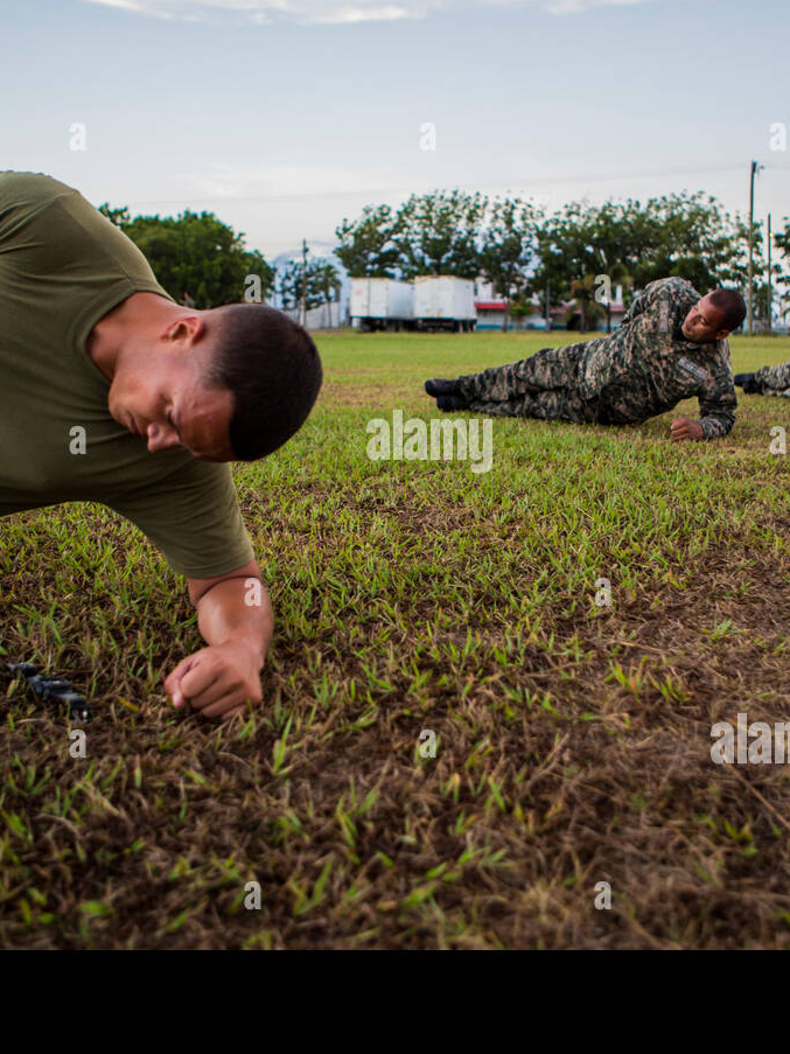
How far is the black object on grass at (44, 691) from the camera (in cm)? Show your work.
Opposite edges: (4, 663), (89, 710)
True size ≈ 22.9 cm
Apparent size = √((89 - 4)² + (710 - 663)²) = 97 px
Focal length ≈ 800 px
Distance = focal length × true size / apparent size = 800 × 22.9 / 97 = 188.9 cm
